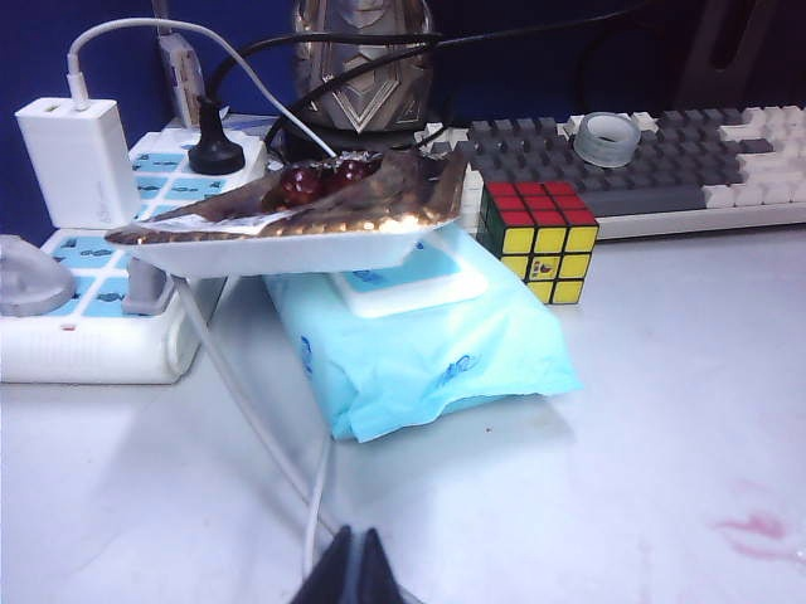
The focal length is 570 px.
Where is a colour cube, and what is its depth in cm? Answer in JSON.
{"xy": [538, 227], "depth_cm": 31.7}
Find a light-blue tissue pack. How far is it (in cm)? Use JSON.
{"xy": [384, 374], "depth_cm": 24.5}
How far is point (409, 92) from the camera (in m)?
0.480
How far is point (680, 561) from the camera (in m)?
0.223
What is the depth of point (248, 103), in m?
0.600
